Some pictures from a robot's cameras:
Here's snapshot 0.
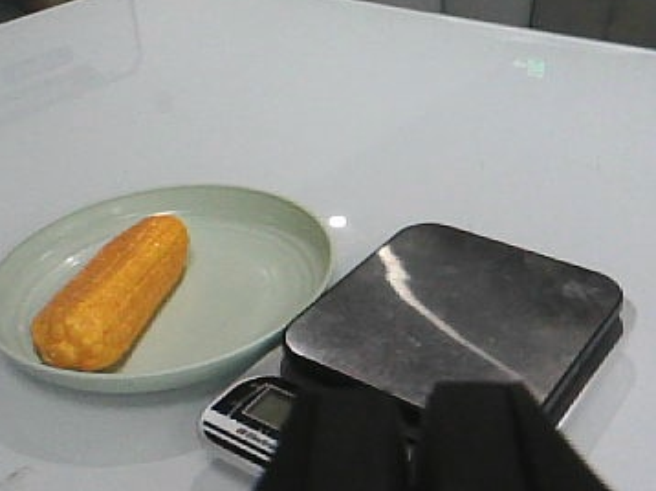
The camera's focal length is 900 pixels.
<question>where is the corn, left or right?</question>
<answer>left</answer>
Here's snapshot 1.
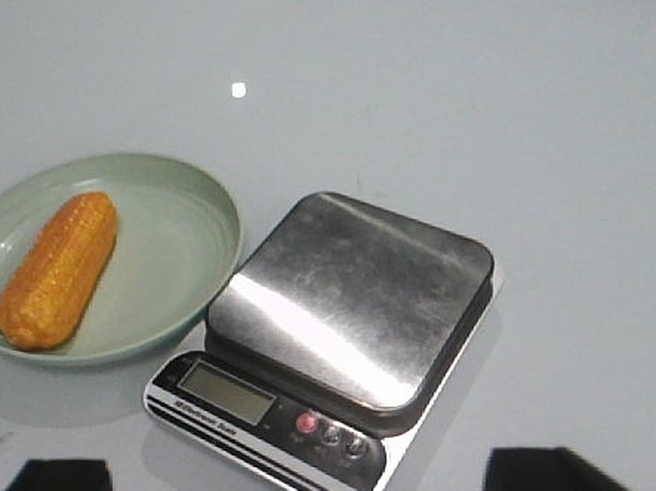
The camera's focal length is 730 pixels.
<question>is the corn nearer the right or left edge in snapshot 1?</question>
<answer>left</answer>
